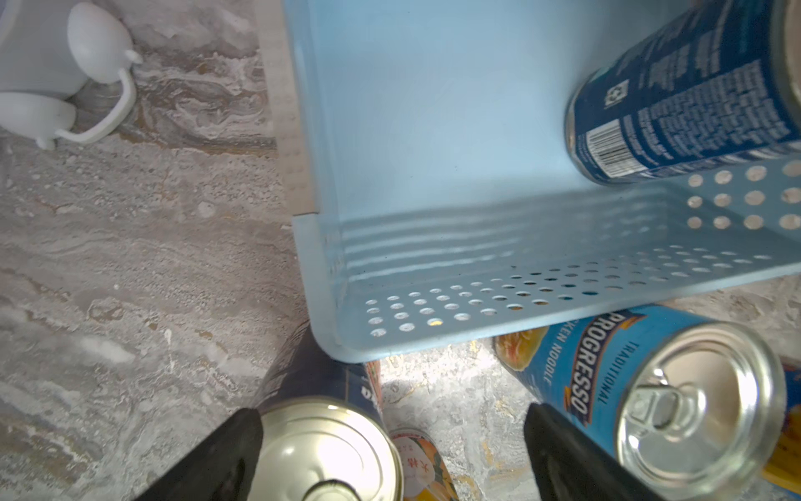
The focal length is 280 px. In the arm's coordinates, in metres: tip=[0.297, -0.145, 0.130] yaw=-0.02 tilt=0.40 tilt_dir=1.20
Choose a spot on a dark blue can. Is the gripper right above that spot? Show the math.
Dark blue can: pixel (693, 105)
Going straight down, the gripper lands at: (371, 312)
Error right in the image ≈ 0.147 m
Error up in the image ≈ 0.113 m
Image right, in the arm's axes = (cos(yaw), sin(yaw)) = (cos(-0.02), sin(-0.02)) = (1.000, -0.020)
Image up, in the arm's axes = (-sin(yaw), cos(yaw)) = (0.020, 1.000)
Move = error right * image right + error up * image up = 0.147 * (1.000, -0.020) + 0.113 * (0.020, 1.000) = (0.149, 0.110) m
Goal = tip + move = (0.297, -0.145) + (0.149, 0.110) = (0.446, -0.035) m
Length of the move = sqrt(0.149^2 + 0.110^2) = 0.185 m
Lined up (within 0.02 m)? 0.185 >= 0.02, so no
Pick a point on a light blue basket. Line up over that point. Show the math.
Light blue basket: pixel (460, 239)
Going straight down, the gripper lands at: (371, 312)
Error right in the image ≈ 0.067 m
Error up in the image ≈ 0.051 m
Image right, in the arm's axes = (cos(yaw), sin(yaw)) = (cos(-0.02), sin(-0.02)) = (1.000, -0.020)
Image up, in the arm's axes = (-sin(yaw), cos(yaw)) = (0.020, 1.000)
Move = error right * image right + error up * image up = 0.067 * (1.000, -0.020) + 0.051 * (0.020, 1.000) = (0.068, 0.050) m
Goal = tip + move = (0.297, -0.145) + (0.068, 0.050) = (0.365, -0.095) m
Length of the move = sqrt(0.068^2 + 0.050^2) = 0.084 m
Lined up before the move (within 0.02 m)? 0.084 >= 0.02, so no
